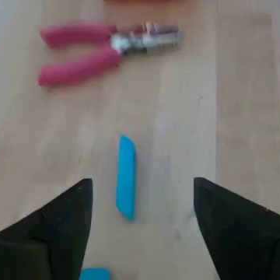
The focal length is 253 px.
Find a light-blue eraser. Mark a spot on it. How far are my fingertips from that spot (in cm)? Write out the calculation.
Where the fingertips would meet: pixel (141, 187), depth ≈ 11.0 cm
Light-blue eraser: pixel (126, 178), depth ≈ 17.6 cm
Forward = object depth − fingertip depth = 17.6 − 11.0 = 6.6 cm
Right of the fingertips ≈ -0.4 cm
Down from the fingertips ≈ 0.5 cm
Distance = √(forward² + right² + down²) = √(6.6² + (-0.4)² + 0.5²) = 6.6 cm
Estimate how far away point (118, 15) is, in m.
0.256
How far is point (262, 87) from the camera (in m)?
0.200
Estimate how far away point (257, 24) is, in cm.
22.7
